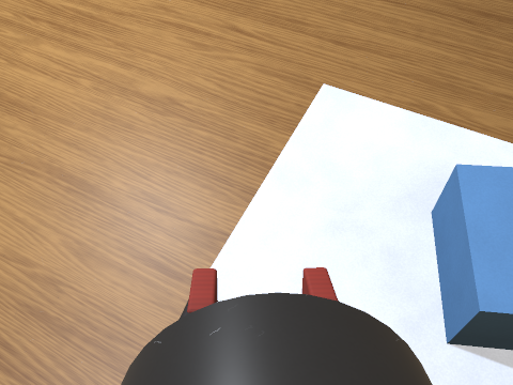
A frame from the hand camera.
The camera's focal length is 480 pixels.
I need to center on the block. Shift left or right? Reply in plain English. Answer: Right, I think.
Needed: the hand-frame displacement taking the fingertips to the spot at x=351, y=202. Reply in plain English. Answer: 4.6 cm to the right, 1.1 cm up and 5.6 cm forward, gripper frame.
Sideways adjustment for the spot at x=415, y=214? Reply in plain English. Answer: Approximately 7.5 cm to the right.
What left-right and up-down translation of the end effector aligns it with the spot at x=469, y=191, leaving depth alone? Reply in plain English. Answer: Shift 8.1 cm to the right and 3.1 cm up.
How far forward until the jaws are level with the spot at x=469, y=191? Reply in plain English. Answer: 1.6 cm.
How far in front of the tool tip does the spot at x=415, y=214 sit along the gripper's axis, ignoring sideways offset? Reply in plain English. Answer: Roughly 4.8 cm.
